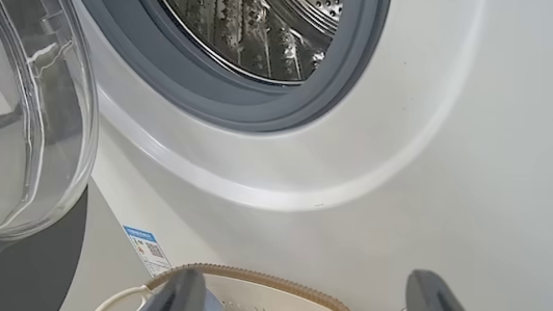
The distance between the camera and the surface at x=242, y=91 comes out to 474mm.
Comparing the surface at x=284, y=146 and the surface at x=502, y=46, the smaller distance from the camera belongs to the surface at x=502, y=46.
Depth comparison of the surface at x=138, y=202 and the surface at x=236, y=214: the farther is the surface at x=138, y=202.
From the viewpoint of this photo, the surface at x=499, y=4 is 273mm away.
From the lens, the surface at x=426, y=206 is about 377mm away.
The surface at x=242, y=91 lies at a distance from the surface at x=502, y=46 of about 245mm.
